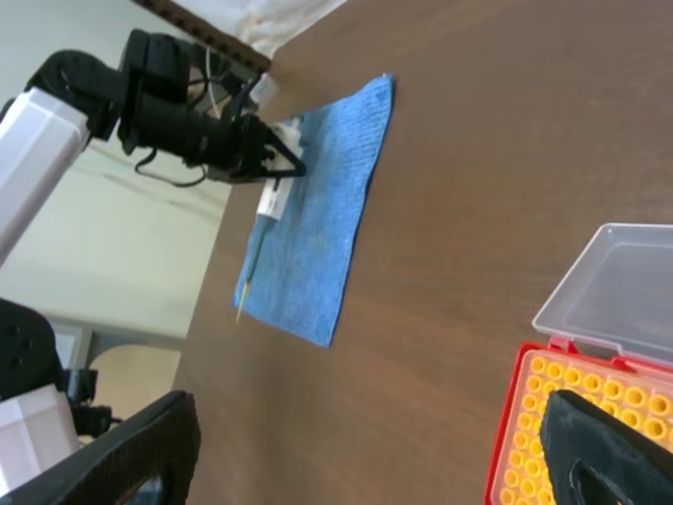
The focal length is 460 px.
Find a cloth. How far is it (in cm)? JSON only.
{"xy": [295, 296], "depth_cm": 56.4}
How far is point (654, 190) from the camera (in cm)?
25.7
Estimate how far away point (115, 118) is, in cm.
47.4
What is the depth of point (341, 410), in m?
0.434
